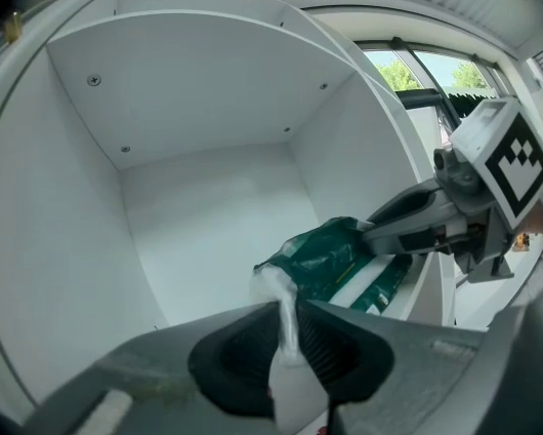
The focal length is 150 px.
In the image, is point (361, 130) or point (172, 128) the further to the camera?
point (361, 130)

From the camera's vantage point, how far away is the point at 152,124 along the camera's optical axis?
162 mm

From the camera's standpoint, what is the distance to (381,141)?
0.200 m

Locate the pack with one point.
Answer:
(329, 258)

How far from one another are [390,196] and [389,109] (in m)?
0.301

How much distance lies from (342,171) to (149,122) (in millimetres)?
329

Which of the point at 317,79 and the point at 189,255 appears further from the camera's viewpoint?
the point at 189,255

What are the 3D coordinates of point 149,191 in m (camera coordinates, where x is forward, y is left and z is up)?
(0.239, 0.219, 0.047)

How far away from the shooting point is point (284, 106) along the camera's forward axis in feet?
0.755

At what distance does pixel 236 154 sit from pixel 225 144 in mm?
42

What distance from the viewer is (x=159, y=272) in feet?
0.731

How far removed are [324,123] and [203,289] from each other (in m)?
0.391

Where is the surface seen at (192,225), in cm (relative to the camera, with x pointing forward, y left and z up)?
(26.1, 14.1, -1.3)

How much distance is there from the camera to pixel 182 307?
22.5 centimetres

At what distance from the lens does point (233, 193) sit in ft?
0.994

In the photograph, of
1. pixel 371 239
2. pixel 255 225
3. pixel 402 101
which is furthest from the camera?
pixel 402 101

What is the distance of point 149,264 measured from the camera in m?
0.218

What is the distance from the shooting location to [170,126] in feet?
0.598
